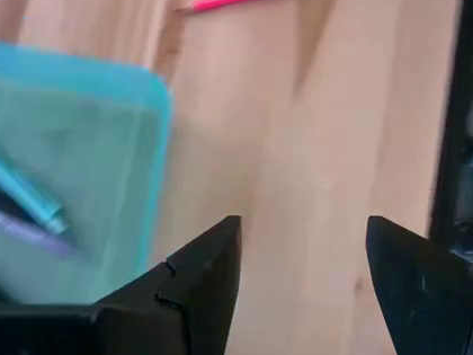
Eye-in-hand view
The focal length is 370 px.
To bring the fingertips to the teal bin at column 70, row 113, the gripper must move 15 cm left, 1 cm up and 15 cm forward.
